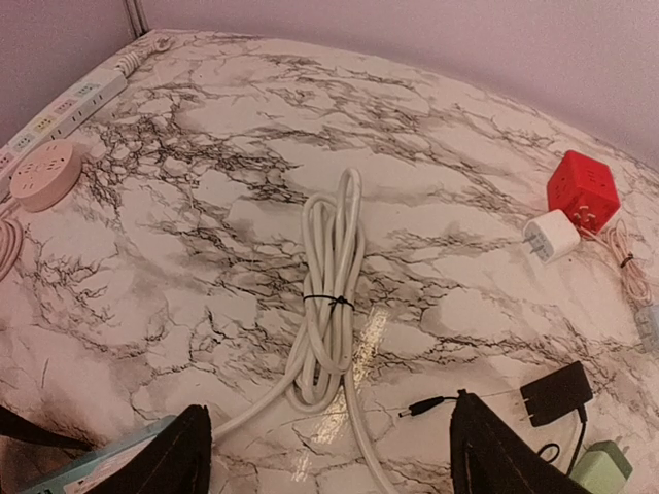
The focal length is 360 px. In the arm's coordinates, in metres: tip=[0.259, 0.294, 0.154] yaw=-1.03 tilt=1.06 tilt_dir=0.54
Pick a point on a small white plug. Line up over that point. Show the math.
Small white plug: at (552, 237)
Where the gripper would land: (325, 445)
Error right in the picture ~ 0.211 m
Error up in the picture ~ 0.150 m
Picture right, in the arm's axes = (cos(yaw), sin(yaw)) = (cos(-1.03), sin(-1.03)) = (0.515, -0.857)
Picture up, in the arm's axes = (-sin(yaw), cos(yaw)) = (0.857, 0.515)
Move = error right * picture right + error up * picture up = 0.211 * (0.515, -0.857) + 0.150 * (0.857, 0.515) = (0.237, -0.104) m
Goal = tip + move = (0.259, 0.294) + (0.237, -0.104) = (0.496, 0.190) m
Length of the move = sqrt(0.237**2 + (-0.104)**2) = 0.259 m
Lined up before the move (within 0.02 m)? 0.259 >= 0.02, so no
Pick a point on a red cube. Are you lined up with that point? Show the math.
Red cube: at (582, 190)
Where the gripper would land: (325, 445)
Error right in the picture ~ 0.250 m
Error up in the picture ~ 0.183 m
Picture right, in the arm's axes = (cos(yaw), sin(yaw)) = (cos(-1.03), sin(-1.03)) = (0.515, -0.857)
Picture up, in the arm's axes = (-sin(yaw), cos(yaw)) = (0.857, 0.515)
Move = error right * picture right + error up * picture up = 0.250 * (0.515, -0.857) + 0.183 * (0.857, 0.515) = (0.286, -0.120) m
Goal = tip + move = (0.259, 0.294) + (0.286, -0.120) = (0.545, 0.174) m
Length of the move = sqrt(0.286**2 + (-0.120)**2) = 0.310 m
Lined up (within 0.02 m)? 0.310 >= 0.02, so no
